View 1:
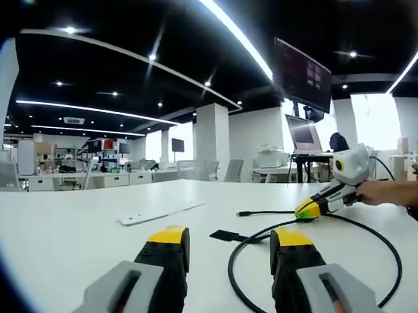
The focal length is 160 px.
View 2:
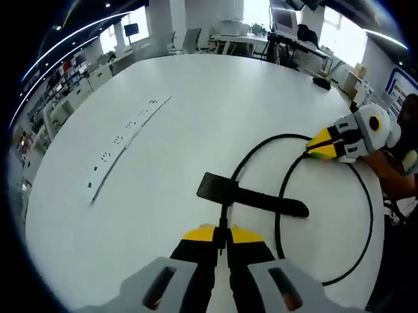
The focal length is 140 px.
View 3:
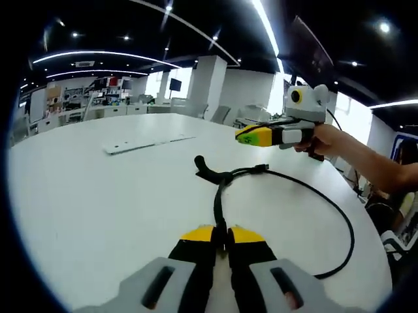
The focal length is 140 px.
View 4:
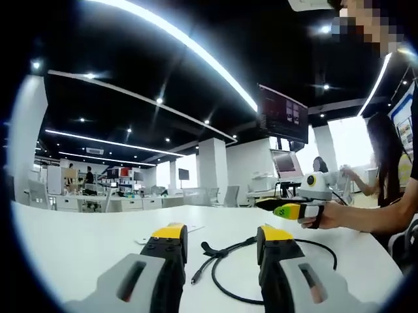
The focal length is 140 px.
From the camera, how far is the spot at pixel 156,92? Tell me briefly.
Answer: About 2.46 m from the camera.
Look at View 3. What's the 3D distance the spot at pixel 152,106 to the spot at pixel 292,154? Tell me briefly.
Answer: 2.37 m or so.
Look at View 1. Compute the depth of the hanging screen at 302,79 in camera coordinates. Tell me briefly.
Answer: It's roughly 0.76 m from the lens.
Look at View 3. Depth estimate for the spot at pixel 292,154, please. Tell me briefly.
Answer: Approximately 0.51 m.
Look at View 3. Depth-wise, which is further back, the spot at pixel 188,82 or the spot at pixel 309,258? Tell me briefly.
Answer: The spot at pixel 188,82, it's more distant.
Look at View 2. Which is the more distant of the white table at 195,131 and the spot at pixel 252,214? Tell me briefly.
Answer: The white table at 195,131.
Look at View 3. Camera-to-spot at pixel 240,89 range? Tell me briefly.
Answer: Approximately 4.28 m.
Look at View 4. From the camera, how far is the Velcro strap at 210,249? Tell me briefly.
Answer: 0.29 m or so.
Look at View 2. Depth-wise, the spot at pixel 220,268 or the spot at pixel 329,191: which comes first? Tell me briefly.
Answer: The spot at pixel 220,268.
